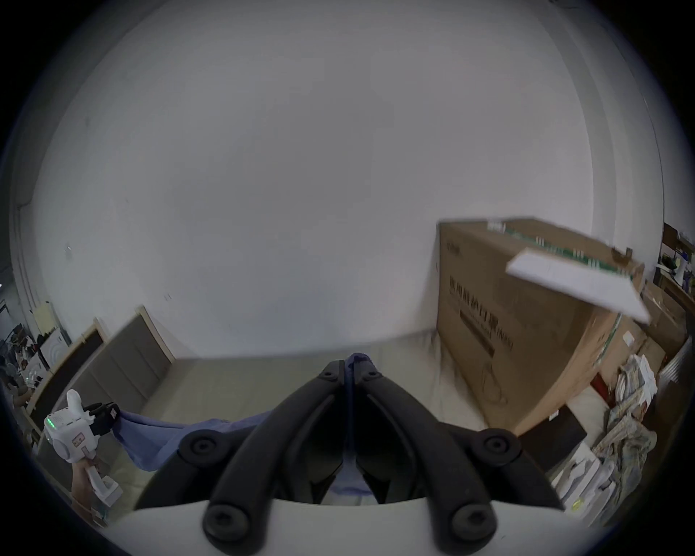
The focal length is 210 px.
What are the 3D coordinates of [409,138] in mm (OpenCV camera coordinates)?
(209, -472, 568)

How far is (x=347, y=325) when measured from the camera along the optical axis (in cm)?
85.1

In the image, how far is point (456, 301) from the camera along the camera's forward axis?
66.0 cm

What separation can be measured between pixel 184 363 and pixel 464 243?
1.431 metres

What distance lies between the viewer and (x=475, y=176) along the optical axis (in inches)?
24.31

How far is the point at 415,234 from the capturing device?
0.711 meters

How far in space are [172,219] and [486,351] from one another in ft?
3.988

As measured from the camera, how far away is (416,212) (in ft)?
2.223

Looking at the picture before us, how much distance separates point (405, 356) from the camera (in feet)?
2.530

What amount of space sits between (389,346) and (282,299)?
490 millimetres

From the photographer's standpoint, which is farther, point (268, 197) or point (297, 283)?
point (297, 283)

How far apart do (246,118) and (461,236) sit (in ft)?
2.686

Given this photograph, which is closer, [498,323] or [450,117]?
[498,323]

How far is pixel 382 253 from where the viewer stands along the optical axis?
0.735 meters

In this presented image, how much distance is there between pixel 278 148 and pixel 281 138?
3.5 centimetres

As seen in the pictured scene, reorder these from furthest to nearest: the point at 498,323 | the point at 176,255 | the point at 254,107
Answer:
the point at 176,255 > the point at 254,107 > the point at 498,323

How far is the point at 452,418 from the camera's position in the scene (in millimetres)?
480

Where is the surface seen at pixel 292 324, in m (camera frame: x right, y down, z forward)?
(-0.233, 0.193, 0.835)

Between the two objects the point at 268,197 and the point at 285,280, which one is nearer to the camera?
the point at 268,197

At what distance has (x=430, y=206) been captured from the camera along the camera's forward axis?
670 mm

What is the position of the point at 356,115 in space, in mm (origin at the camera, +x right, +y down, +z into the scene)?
(29, -531, 533)

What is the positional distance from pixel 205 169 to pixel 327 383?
829 millimetres

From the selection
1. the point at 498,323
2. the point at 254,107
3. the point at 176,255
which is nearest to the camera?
the point at 498,323
